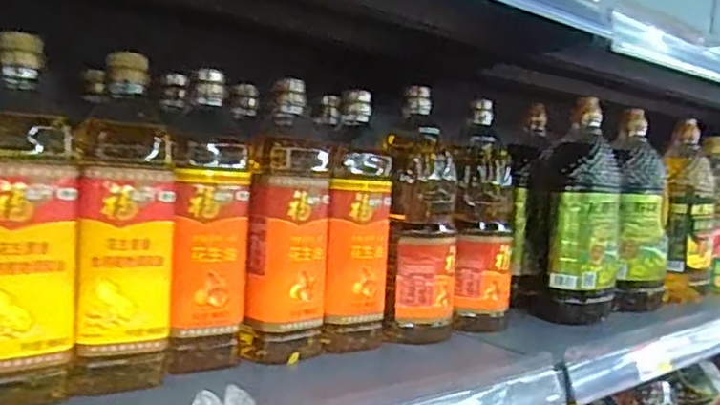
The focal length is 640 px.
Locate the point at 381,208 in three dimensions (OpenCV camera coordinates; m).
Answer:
(0.021, 0.006, 0.639)

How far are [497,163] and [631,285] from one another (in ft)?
1.079

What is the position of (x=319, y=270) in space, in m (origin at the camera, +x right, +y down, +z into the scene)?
(-0.038, 0.064, 0.601)

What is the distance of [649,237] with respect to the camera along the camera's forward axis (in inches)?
35.92

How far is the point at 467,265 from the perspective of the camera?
74.8cm

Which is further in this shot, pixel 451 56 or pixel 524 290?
pixel 524 290

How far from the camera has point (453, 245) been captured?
0.692m

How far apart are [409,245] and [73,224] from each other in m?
0.343

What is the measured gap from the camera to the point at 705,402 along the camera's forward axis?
1122 mm

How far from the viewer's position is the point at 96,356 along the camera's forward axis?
1.556 ft

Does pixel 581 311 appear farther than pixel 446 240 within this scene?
Yes

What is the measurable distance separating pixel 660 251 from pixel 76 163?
793mm

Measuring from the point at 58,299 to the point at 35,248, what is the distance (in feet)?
0.134

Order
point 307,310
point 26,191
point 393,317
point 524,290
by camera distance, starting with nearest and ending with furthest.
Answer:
point 26,191 → point 307,310 → point 393,317 → point 524,290

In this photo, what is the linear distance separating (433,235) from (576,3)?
0.883ft

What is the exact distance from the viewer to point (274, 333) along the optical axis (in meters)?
0.582

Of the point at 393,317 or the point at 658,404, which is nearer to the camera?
the point at 393,317

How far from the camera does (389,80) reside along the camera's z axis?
0.877 m

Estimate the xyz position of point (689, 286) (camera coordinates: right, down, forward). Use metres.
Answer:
(0.521, 0.132, 1.014)

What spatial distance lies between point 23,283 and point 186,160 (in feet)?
0.502

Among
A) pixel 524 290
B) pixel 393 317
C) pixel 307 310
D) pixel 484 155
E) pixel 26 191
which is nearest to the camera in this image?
pixel 26 191

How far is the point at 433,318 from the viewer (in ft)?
2.233

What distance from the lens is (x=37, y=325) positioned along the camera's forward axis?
44.0cm
